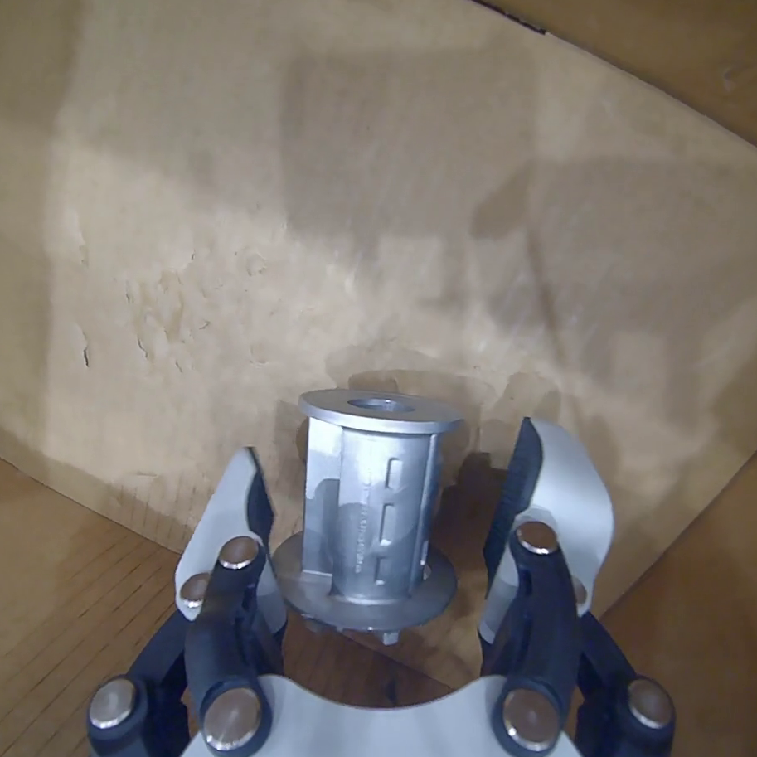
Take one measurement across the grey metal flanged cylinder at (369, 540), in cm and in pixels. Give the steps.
Actual size ≈ 6.0 cm
Endpoints: (361, 630), (383, 393)
Size in the image = √((383 - 361)² + (630 - 393)²) = 238 px
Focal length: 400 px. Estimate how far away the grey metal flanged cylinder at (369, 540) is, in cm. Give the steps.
Depth = focal length · actual size / size in the image = 400 · 6.0 / 238 = 10.1 cm
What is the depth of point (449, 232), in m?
0.11
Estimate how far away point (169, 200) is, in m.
0.12
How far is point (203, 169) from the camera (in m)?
0.12
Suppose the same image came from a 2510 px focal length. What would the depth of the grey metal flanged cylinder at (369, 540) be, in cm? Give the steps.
Depth = focal length · actual size / size in the image = 2510 · 6.0 / 238 = 63.3 cm
